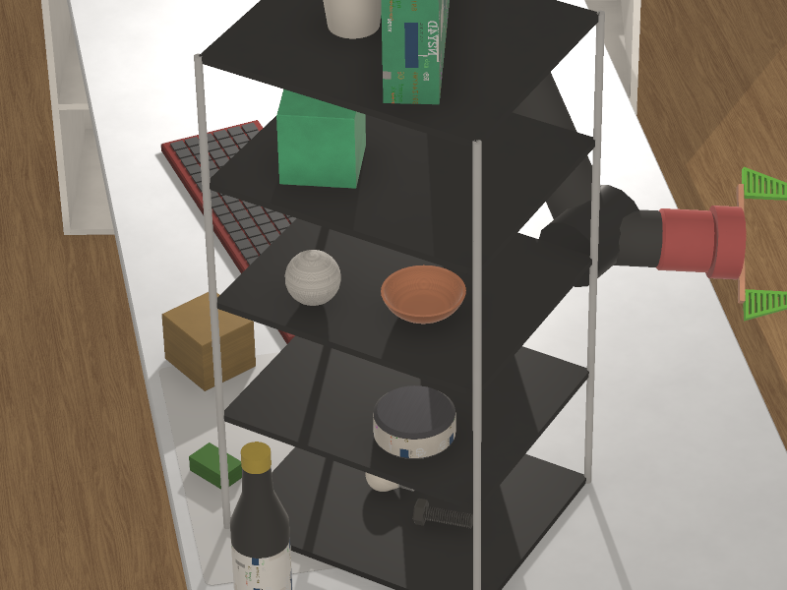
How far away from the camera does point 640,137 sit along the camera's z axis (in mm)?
4018

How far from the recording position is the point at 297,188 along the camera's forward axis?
3.157 m

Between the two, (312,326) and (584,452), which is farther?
(584,452)

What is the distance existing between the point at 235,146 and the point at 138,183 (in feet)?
0.432

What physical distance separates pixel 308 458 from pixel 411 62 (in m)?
0.680

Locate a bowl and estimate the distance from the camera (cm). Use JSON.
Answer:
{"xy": [423, 293], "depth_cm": 325.6}

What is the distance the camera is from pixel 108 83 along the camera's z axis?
4134 millimetres

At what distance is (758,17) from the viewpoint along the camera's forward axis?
5575mm

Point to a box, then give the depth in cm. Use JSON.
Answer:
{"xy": [319, 143], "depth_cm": 312.6}

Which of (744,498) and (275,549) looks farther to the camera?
(744,498)

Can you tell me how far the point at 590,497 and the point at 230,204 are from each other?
671mm

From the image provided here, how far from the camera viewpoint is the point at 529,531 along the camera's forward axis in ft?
11.213

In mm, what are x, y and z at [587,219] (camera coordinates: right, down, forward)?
(202, -78, 3324)

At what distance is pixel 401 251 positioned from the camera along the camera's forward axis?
10.111 ft

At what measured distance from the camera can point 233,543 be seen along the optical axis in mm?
3241

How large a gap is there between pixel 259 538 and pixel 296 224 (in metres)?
0.351

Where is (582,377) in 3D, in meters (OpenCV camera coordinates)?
(0.200, 0.087, 3.388)

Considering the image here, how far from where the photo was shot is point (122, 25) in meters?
4.244

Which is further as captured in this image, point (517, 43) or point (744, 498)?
point (744, 498)
